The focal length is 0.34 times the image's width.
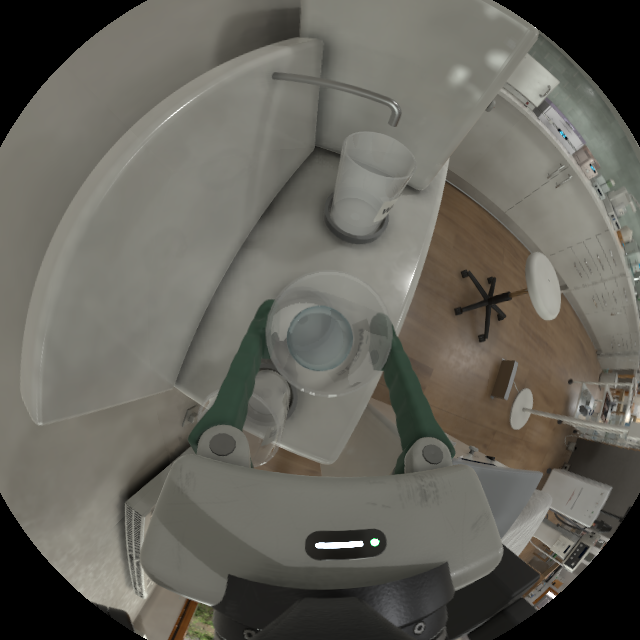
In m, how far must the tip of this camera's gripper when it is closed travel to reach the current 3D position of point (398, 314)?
0.195

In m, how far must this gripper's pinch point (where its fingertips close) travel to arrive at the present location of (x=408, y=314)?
1.050

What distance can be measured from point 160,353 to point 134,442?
0.417m

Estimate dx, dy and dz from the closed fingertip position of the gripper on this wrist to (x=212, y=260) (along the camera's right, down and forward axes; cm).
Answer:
(-14.6, -8.3, 8.2)

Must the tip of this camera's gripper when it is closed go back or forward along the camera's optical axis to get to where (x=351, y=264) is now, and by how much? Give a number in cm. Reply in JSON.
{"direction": "forward", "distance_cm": 15.7}

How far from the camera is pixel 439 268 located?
1164 mm

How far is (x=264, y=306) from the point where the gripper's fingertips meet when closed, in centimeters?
5.0

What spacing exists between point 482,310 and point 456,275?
300 millimetres

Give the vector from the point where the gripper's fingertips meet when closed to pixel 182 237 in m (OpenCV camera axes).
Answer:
(-0.143, -0.088, 0.004)

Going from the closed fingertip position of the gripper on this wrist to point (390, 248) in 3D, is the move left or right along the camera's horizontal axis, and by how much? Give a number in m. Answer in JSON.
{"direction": "right", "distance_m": 0.115}

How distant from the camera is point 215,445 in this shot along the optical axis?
0.059 m

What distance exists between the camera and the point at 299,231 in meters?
0.335

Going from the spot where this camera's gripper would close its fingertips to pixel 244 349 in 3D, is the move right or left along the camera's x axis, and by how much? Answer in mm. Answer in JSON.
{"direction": "left", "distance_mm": 46}

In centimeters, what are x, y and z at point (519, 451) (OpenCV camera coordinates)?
(170.3, 112.3, 106.4)

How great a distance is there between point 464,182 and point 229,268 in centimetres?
180.1

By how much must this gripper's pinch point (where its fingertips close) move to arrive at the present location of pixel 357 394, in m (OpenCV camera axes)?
(0.052, 0.107, 0.135)

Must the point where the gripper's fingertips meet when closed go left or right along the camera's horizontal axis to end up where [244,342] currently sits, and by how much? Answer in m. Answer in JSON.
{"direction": "left", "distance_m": 0.047}

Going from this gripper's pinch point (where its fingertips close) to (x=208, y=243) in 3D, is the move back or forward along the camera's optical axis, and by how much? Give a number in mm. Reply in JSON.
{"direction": "forward", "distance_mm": 54}

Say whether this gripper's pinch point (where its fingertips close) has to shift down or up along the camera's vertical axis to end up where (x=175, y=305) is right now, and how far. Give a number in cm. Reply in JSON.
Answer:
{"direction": "up", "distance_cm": 2.2}

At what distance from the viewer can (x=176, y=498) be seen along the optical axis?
33mm
